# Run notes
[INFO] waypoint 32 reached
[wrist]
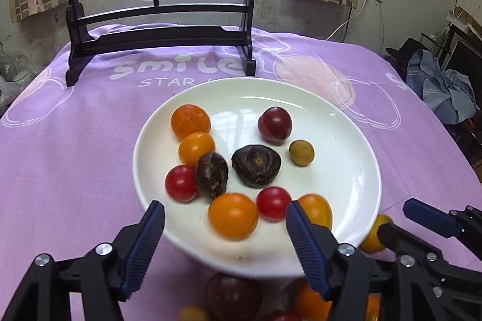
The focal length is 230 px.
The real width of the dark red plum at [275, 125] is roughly 40 mm.
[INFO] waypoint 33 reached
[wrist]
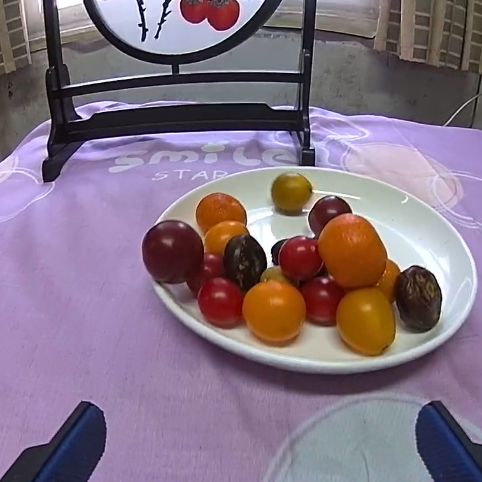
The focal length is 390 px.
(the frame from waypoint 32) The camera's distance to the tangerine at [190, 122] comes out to 230 mm.
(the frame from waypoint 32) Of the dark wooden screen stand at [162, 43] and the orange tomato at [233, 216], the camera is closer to the orange tomato.
